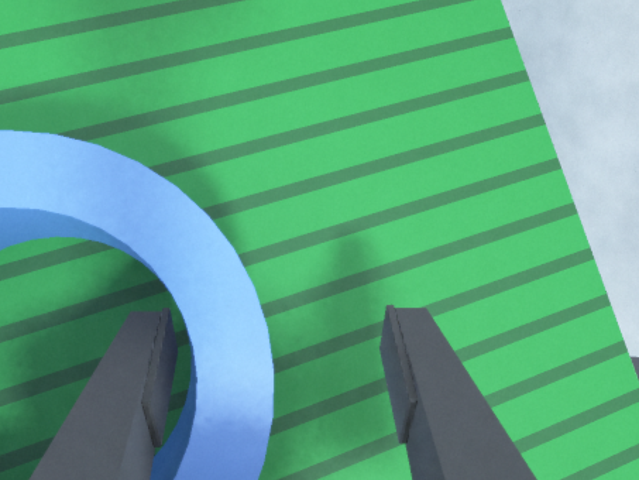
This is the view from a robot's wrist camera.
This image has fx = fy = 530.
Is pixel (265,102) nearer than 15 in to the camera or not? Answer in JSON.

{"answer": true}

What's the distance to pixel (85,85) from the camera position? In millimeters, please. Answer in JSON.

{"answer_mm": 159}

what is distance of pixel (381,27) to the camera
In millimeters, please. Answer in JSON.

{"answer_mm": 188}

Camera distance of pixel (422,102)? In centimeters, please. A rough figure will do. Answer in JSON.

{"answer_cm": 19}

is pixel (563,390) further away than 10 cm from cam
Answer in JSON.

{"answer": true}

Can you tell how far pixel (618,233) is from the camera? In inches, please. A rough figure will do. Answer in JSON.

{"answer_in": 17}

